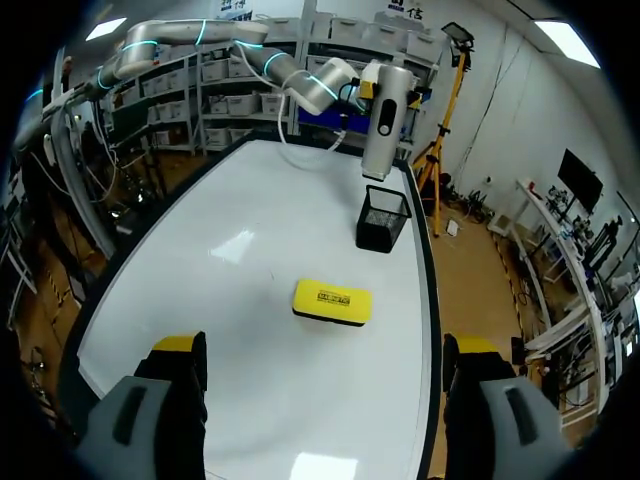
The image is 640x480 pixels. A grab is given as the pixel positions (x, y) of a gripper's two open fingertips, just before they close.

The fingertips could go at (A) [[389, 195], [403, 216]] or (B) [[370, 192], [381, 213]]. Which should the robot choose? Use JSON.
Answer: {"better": "B", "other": "finger_hits_object"}

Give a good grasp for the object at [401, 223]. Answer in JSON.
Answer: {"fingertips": [[360, 212], [407, 222]]}

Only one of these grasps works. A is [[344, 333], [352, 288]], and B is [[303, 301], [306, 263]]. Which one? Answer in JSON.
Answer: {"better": "A", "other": "finger_hits_object"}

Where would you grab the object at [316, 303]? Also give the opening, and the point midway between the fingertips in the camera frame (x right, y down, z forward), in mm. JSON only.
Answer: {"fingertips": [[325, 334], [335, 281]], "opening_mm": 90, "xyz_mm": [8, 91, 301]}

